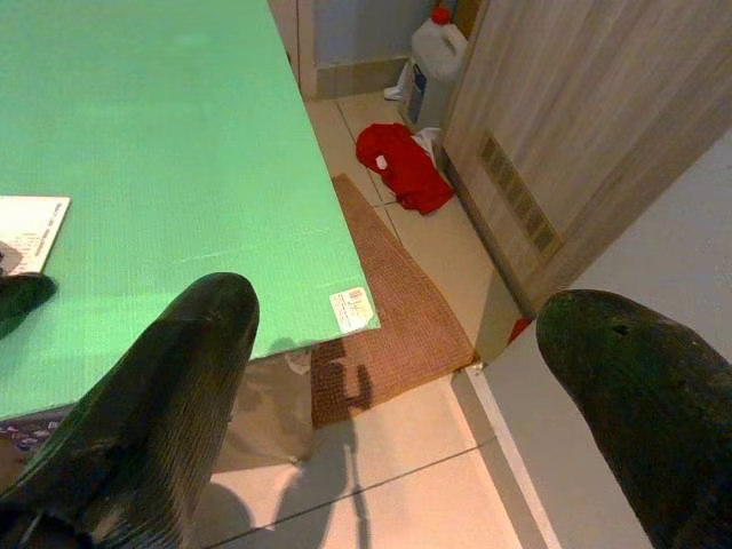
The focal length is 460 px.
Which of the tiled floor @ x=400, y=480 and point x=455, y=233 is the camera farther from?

point x=455, y=233

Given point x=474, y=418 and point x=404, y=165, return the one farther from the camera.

point x=404, y=165

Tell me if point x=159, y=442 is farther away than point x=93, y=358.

no

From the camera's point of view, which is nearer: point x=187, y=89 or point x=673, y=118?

point x=187, y=89

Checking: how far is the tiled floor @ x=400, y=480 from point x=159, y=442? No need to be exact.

roughly 32in

